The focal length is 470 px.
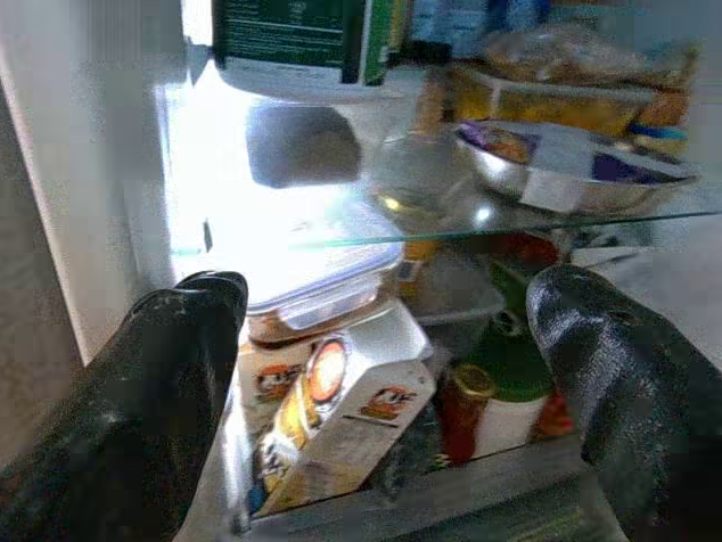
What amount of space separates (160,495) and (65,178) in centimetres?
5.2

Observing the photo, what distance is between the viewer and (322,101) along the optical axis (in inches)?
8.67

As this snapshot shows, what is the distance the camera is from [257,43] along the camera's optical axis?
19.7 centimetres

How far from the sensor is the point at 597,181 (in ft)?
0.88

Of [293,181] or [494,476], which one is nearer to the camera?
[293,181]

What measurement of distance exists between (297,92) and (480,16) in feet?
1.04

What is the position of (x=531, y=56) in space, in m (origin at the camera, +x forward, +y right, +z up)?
(0.373, 0.137, 0.173)

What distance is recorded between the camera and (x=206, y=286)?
87 mm

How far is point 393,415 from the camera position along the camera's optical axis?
34.9cm

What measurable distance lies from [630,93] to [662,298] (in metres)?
0.21

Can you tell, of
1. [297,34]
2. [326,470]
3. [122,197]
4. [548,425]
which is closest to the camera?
[122,197]

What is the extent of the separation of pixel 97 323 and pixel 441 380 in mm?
357

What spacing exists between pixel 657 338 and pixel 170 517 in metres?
0.08

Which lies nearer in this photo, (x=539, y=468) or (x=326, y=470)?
(x=326, y=470)

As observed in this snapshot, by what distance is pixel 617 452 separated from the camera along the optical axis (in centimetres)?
7.0

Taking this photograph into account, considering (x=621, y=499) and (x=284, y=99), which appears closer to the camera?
(x=621, y=499)

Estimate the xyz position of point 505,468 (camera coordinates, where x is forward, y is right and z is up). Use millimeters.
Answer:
(458, 142, -195)

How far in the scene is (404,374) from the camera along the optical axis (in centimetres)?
33.3

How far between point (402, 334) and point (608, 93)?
0.28 m

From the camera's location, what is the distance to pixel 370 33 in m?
0.20

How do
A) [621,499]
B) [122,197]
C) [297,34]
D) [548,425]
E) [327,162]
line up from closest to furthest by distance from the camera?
[621,499]
[122,197]
[297,34]
[327,162]
[548,425]

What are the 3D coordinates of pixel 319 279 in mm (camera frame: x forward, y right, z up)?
(306, -28, -5)

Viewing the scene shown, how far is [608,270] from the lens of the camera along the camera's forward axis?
441mm
